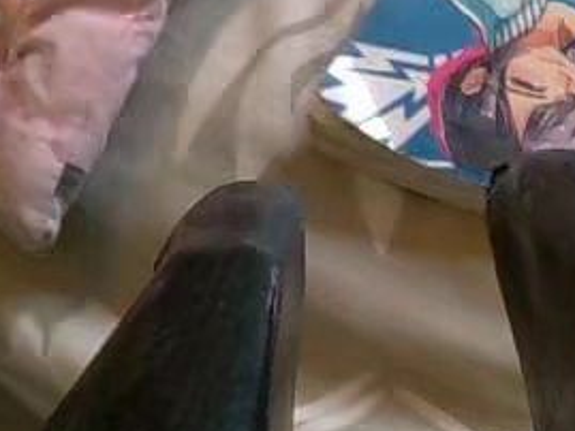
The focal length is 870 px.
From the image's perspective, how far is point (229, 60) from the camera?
26.2cm

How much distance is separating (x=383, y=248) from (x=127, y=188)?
0.076 m

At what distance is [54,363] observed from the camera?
259 mm

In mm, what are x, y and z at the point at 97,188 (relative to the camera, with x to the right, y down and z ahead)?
(-54, -8, 253)

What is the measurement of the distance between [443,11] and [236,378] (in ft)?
0.690

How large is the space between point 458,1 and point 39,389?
173mm

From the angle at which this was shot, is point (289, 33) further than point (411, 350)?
Yes

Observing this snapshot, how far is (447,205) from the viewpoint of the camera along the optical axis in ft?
0.772

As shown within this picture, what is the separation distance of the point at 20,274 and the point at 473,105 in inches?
5.56

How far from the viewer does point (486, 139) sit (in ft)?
0.761

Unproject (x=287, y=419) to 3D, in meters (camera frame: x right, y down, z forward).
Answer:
(0.000, 0.017, 0.074)

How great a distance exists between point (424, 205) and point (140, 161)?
83mm

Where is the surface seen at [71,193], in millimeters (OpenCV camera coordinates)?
(-59, -6, 242)

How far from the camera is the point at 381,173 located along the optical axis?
0.790ft

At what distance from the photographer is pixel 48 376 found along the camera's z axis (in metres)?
0.262

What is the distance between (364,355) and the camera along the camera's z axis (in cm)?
22.8

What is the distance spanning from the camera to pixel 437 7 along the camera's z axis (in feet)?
0.835

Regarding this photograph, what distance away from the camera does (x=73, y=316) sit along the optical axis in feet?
0.847

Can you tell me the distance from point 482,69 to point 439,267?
0.061 meters
